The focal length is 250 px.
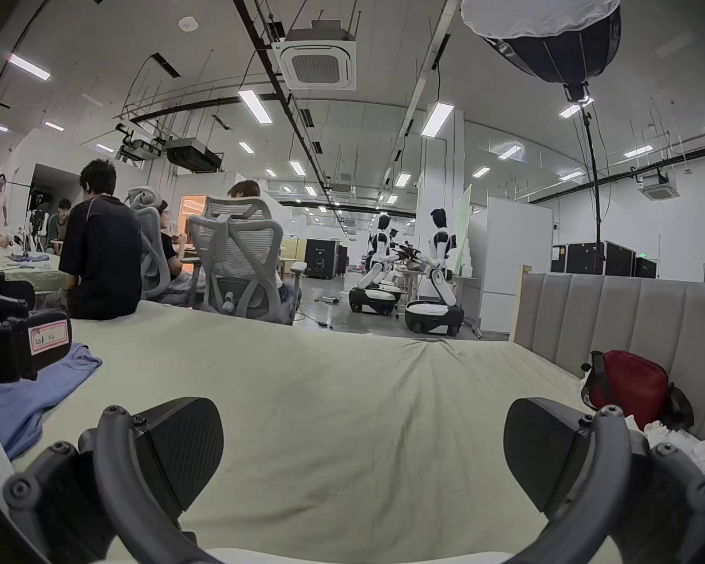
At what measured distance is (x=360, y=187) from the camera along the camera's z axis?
26.537ft

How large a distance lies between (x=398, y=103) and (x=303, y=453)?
684.6 cm

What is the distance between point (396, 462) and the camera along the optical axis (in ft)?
1.108

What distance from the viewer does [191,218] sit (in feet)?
3.393

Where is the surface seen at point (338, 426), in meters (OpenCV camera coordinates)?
(-0.030, 0.275, 0.431)

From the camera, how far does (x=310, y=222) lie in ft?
25.923

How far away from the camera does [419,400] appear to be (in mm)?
544

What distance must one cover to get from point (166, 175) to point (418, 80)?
23.184 ft

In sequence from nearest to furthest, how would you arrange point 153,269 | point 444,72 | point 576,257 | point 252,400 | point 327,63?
point 252,400
point 153,269
point 327,63
point 576,257
point 444,72

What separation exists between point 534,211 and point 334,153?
661.5 cm

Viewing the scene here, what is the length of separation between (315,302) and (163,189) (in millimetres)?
5934

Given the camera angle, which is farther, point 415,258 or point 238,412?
point 415,258

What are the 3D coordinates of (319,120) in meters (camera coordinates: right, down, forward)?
(-1.005, -4.600, 6.236)

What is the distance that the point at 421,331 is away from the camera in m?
2.869

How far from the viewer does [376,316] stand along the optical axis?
12.032ft

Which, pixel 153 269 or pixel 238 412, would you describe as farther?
pixel 153 269

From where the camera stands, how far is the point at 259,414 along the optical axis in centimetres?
43.4

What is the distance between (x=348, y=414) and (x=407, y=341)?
23.22 inches

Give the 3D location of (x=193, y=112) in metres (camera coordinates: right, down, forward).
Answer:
(-4.702, -4.833, 5.282)

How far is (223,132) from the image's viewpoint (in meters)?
6.215

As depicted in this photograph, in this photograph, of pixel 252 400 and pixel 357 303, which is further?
pixel 357 303

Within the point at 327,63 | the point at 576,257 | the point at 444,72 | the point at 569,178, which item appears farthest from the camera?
the point at 569,178

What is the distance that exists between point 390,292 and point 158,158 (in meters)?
7.490
